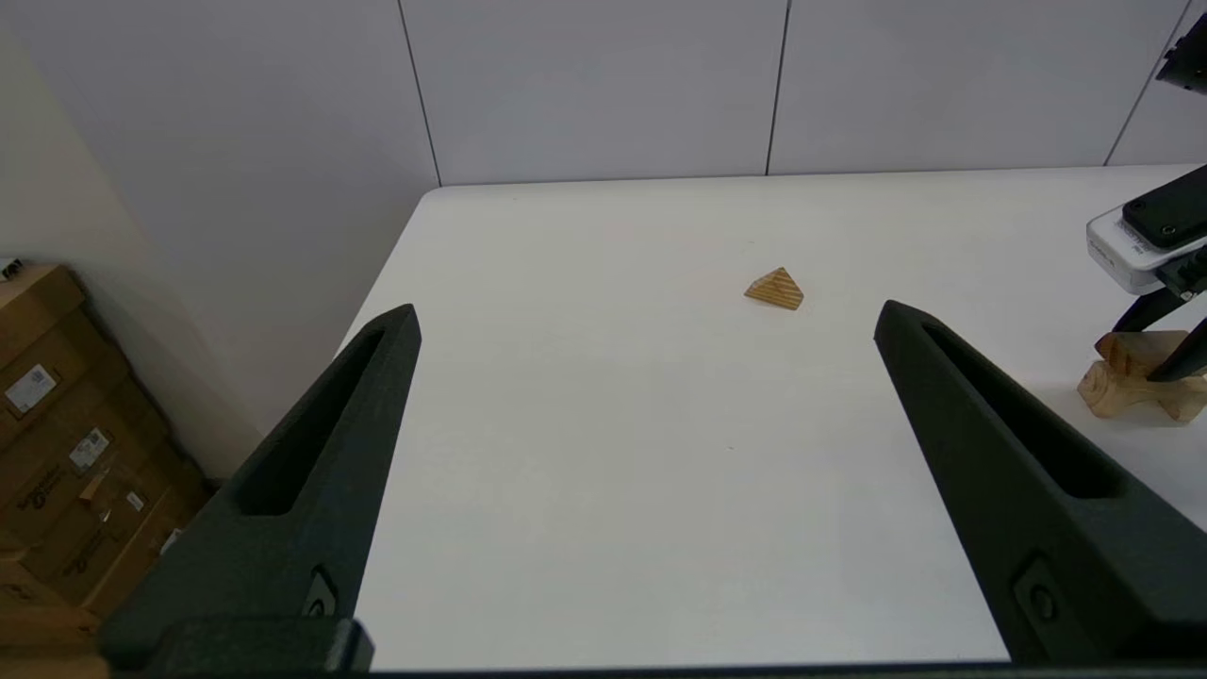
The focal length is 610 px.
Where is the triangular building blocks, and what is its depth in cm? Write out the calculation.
Position in the image: (775, 288)
Endpoints: (754, 280), (803, 293)
Apparent size = √((803 - 754)² + (293 - 280)²) = 51 px
True size ≈ 4.4 cm
Depth = focal length × true size / apparent size = 610 × 4.4 / 51 = 52.6 cm
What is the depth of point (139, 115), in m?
0.669
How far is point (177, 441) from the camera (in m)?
1.041
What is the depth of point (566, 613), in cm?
32.9
